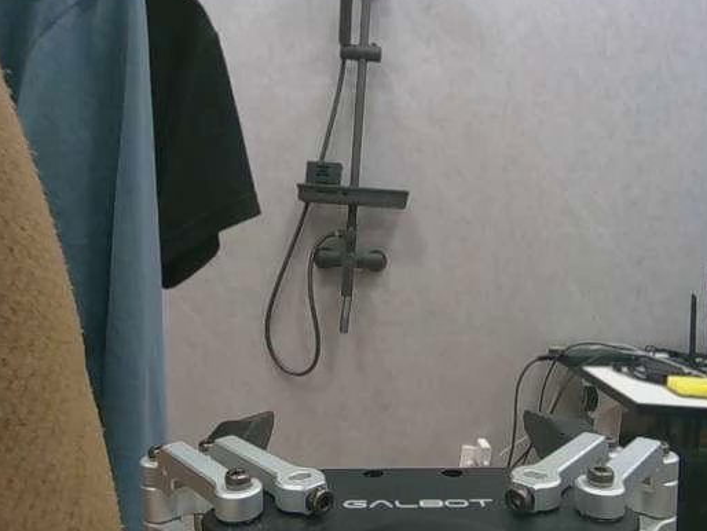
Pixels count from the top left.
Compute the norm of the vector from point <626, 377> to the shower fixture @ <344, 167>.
~2.8 feet
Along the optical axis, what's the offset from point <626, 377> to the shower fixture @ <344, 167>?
~1.0 feet
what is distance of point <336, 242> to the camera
~4.7 feet
